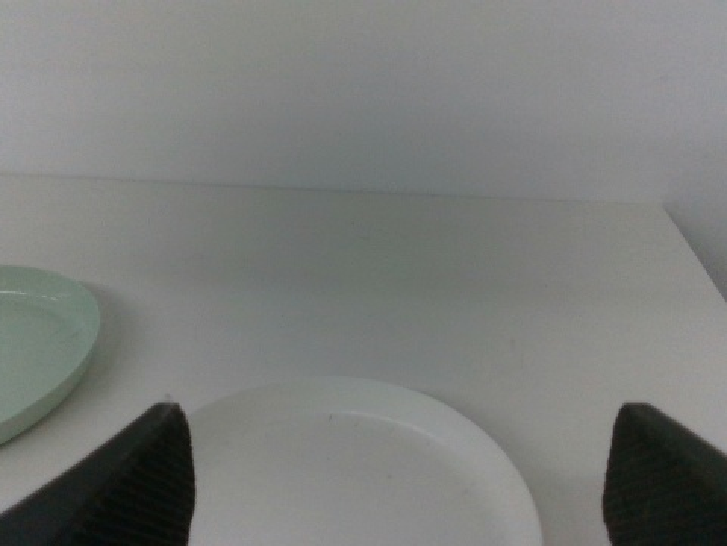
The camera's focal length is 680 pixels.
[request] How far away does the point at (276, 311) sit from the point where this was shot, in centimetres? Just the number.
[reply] 46.0
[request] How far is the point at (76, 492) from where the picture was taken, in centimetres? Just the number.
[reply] 8.5
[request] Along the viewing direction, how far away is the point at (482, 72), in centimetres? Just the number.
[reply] 58.4
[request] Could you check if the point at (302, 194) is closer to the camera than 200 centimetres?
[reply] Yes
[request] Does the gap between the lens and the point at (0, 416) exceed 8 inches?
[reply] Yes
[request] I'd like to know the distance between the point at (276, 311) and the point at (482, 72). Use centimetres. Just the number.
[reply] 28.2
